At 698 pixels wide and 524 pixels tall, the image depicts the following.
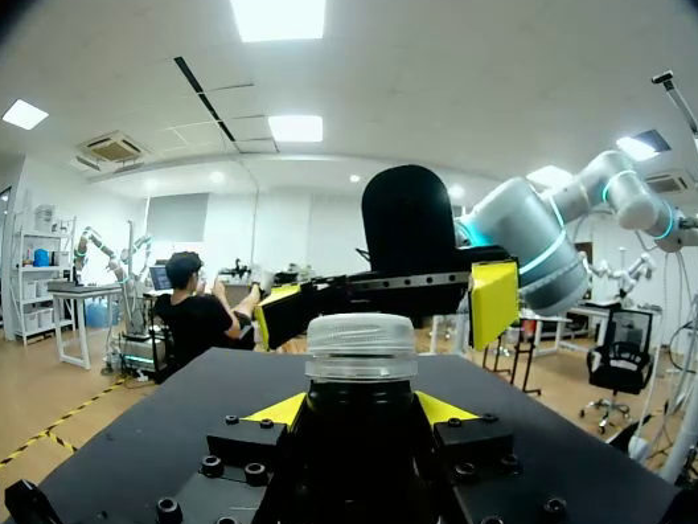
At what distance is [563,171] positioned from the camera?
2.744 meters

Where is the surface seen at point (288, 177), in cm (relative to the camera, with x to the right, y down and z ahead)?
(-84.3, -119.2, 377.5)

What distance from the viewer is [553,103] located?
160.3cm

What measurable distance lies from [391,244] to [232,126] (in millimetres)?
2915

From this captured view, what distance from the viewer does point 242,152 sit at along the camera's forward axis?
3.093 metres

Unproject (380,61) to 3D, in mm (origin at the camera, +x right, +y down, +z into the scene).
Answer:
(207, -1423, 1601)

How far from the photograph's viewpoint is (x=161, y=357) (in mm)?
1886

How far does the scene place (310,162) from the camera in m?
3.270

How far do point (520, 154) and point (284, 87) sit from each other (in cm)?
259.2

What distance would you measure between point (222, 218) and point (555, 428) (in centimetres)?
461.5

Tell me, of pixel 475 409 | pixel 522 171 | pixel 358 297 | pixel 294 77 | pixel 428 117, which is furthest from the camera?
pixel 522 171

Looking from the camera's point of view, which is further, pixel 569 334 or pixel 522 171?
pixel 569 334

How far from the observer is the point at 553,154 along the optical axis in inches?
95.20

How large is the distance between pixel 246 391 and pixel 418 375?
353mm

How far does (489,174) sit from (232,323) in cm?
361.9

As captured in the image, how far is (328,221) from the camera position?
4.240 meters

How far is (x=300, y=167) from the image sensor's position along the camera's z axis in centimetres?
342.3

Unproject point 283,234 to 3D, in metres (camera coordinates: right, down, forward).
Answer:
(-0.989, -0.419, 4.171)

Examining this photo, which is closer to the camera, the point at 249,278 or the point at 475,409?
the point at 475,409

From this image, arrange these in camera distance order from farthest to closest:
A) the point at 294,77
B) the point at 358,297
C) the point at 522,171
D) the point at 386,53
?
the point at 522,171 > the point at 294,77 > the point at 386,53 > the point at 358,297

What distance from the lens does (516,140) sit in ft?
7.840

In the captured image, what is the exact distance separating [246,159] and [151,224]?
99.05 inches

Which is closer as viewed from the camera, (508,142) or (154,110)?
(154,110)
